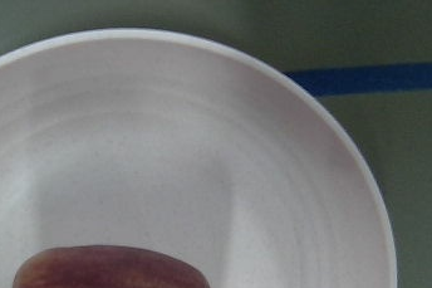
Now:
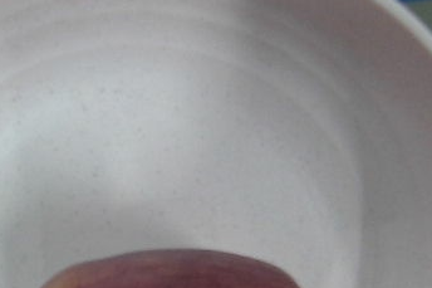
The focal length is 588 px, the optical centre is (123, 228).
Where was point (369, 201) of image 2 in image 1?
[299, 234]
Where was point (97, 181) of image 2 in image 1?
[101, 207]
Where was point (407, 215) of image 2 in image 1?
[325, 245]
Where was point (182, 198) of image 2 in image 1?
[163, 223]
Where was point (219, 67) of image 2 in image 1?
[194, 131]
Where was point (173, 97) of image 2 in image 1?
[161, 150]
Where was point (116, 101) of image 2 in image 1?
[119, 150]
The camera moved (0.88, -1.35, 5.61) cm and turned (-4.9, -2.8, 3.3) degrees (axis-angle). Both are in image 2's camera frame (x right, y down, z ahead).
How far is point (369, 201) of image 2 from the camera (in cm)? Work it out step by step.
Match in image 1: (299, 234)
Lens distortion: small
Without the rotation = (299, 234) rotated by (4.9, 2.8, -3.3) degrees = (330, 172)
Disparity in x = 330 - 369 = -39 px
Pixels from centre = 330 - 123 = 207 px
Depth = (focal length * move right - pixels from centre * move ahead) / disparity = (588 * 0.88 - 207 * 5.61) / (-39) = (517.44 - 1161.27) / (-39) = -643.83 / (-39) = 16.5 cm
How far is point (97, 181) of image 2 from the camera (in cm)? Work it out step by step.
Match in image 1: (101, 207)
Lens distortion: small
Without the rotation = (101, 207) rotated by (4.9, 2.8, -3.3) degrees = (127, 157)
Disparity in x = 127 - 97 = 30 px
Pixels from centre = 127 - 123 = 4 px
Depth = (focal length * move right - pixels from centre * move ahead) / disparity = (588 * 0.88 - 4 * 5.61) / 30 = (517.44 - 22.44) / 30 = 495 / 30 = 16.5 cm
